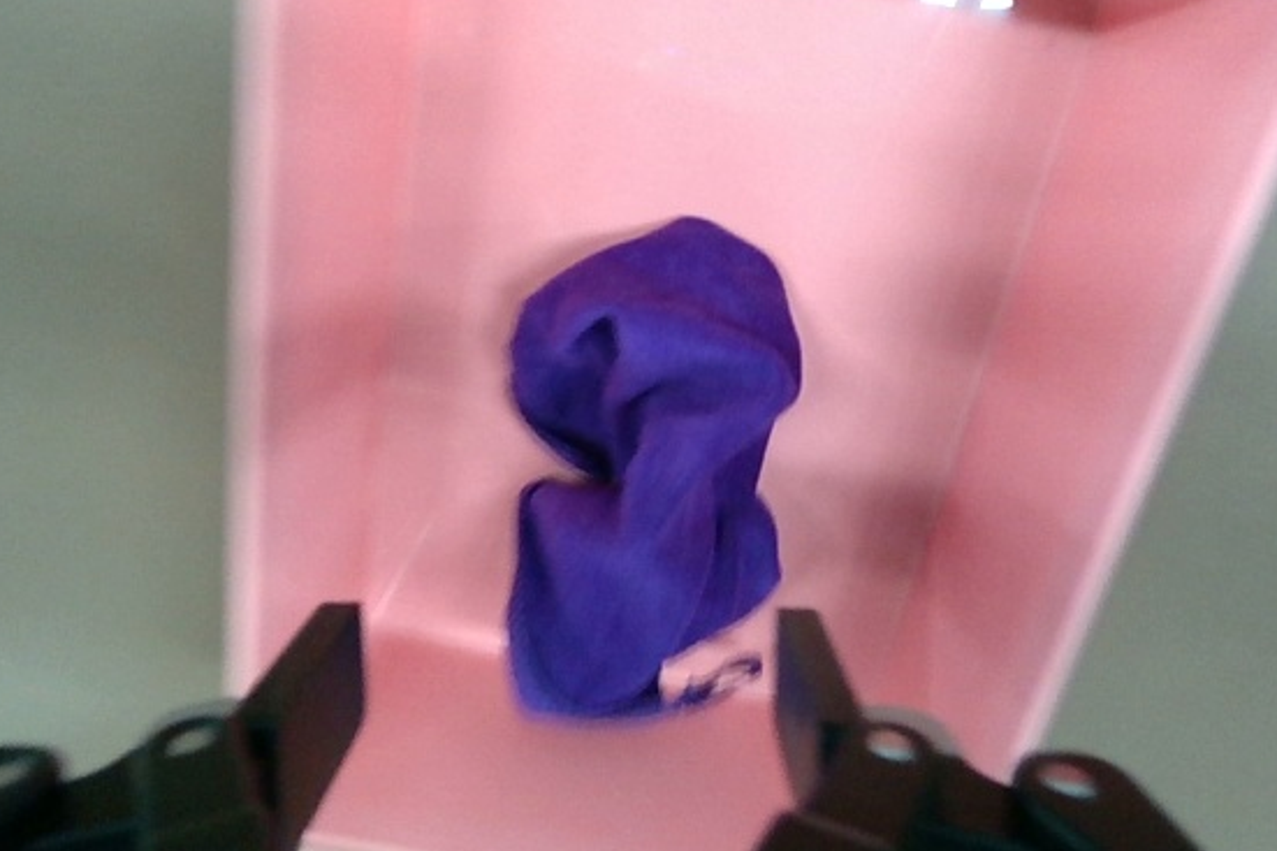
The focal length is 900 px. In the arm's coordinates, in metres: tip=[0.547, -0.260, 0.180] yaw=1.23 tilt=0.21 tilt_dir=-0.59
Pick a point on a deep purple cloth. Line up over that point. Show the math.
Deep purple cloth: at (659, 348)
Spot straight below the gripper: (619, 373)
Error right in the image ≈ 0.013 m
Error up in the image ≈ 0.011 m
Image right, in the arm's axes = (cos(yaw), sin(yaw)) = (cos(1.23), sin(1.23)) = (0.334, 0.942)
Image up, in the arm's axes = (-sin(yaw), cos(yaw)) = (-0.942, 0.334)
Move = error right × image right + error up × image up = 0.013 × (0.334, 0.942) + 0.011 × (-0.942, 0.334) = (-0.006, 0.016) m
Target = tip + move = (0.547, -0.260) + (-0.006, 0.016) = (0.541, -0.244) m
Distance to move = √((-0.006)² + 0.016²) = 0.017 m
Lined up to begin with (within 0.02 m)? 0.017 < 0.02, so yes
